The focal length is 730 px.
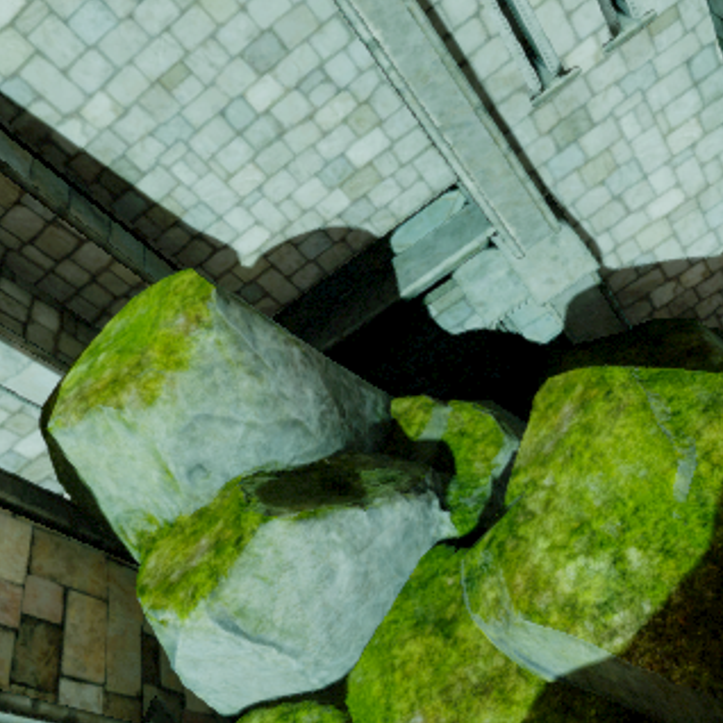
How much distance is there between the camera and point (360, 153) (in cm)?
885

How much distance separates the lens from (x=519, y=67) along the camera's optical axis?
747 cm

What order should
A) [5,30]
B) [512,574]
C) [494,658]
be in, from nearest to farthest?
[512,574]
[494,658]
[5,30]

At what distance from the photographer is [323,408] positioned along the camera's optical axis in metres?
6.57

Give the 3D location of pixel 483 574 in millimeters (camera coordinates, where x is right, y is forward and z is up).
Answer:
(937, 5596, -1621)

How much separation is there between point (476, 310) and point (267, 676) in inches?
195

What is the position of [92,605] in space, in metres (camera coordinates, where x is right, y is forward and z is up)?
(-2.26, 6.22, -2.05)

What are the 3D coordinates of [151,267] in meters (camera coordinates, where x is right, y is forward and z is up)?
(-2.53, 8.79, 1.15)

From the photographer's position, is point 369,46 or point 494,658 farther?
point 369,46

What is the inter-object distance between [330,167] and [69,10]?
323 cm

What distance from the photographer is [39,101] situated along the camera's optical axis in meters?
7.65

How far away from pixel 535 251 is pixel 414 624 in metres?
4.46

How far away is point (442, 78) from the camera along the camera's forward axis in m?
6.80

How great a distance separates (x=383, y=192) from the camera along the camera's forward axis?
9284mm

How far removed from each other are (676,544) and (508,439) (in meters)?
2.62

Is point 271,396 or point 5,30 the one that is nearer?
point 271,396

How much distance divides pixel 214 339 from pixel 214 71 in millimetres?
3515

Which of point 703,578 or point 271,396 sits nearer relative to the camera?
point 703,578

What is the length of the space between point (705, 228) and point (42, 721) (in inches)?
350

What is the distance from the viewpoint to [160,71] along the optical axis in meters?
7.71

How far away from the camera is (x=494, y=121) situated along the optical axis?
7310mm

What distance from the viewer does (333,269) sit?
9.93 m

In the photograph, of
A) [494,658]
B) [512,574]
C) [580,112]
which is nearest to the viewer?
[512,574]
